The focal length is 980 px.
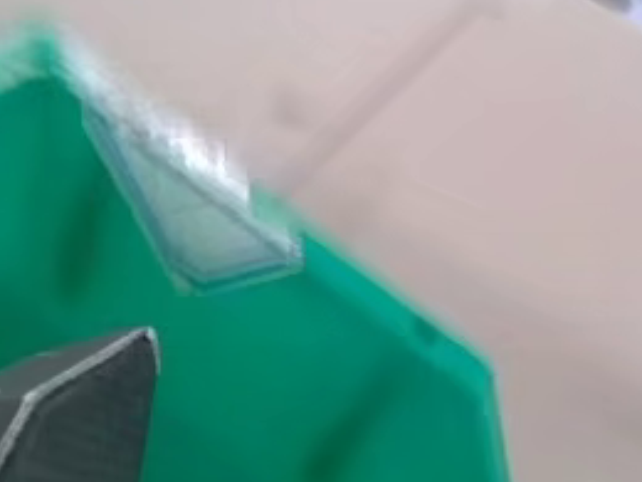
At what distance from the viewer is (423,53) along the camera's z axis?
509 millimetres

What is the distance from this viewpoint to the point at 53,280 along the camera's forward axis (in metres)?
0.28

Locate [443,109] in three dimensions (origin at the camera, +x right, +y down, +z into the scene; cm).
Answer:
(6.0, -6.4, 47.7)

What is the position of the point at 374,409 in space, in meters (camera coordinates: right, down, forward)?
(0.014, 0.043, 0.248)

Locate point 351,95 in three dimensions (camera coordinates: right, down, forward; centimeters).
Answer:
(1.5, -6.7, 45.6)

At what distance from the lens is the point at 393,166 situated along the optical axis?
42.9 cm

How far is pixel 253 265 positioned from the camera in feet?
0.82

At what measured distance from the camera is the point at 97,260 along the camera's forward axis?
273 mm

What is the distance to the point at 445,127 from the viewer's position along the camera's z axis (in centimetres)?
46.6

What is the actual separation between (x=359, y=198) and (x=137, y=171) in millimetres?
166

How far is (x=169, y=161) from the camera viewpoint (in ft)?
0.80

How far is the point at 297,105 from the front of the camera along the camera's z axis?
1.430 ft

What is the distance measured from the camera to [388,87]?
0.47 m
